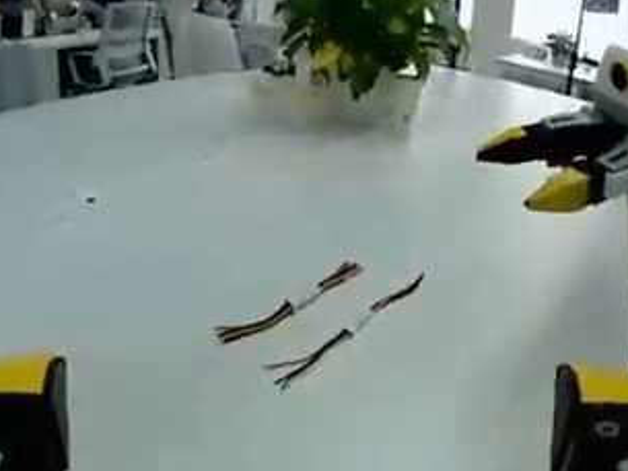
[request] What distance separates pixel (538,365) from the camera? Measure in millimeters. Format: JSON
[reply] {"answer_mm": 309}
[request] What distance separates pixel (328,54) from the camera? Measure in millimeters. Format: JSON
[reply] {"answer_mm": 726}
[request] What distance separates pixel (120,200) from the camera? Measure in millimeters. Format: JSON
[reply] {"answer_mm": 505}
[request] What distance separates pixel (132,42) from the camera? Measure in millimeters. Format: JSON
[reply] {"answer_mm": 2603}
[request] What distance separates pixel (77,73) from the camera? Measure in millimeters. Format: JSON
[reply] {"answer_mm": 2600}
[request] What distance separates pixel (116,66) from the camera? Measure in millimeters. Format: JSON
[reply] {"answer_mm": 2590}
